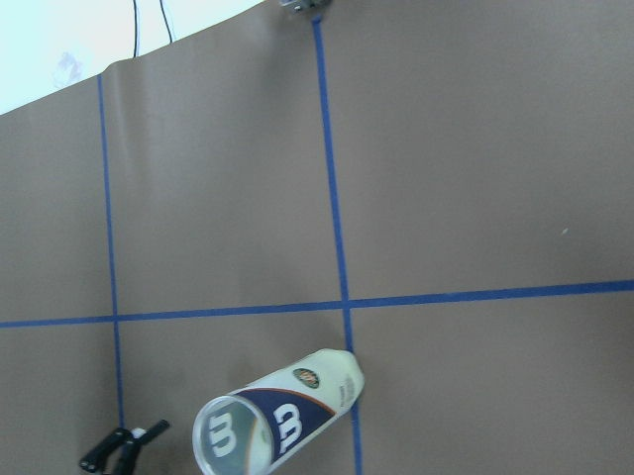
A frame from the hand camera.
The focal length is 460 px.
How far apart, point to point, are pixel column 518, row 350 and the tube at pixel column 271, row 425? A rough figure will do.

0.26 meters

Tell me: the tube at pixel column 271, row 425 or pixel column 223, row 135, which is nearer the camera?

the tube at pixel column 271, row 425

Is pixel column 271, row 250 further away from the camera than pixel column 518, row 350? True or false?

true

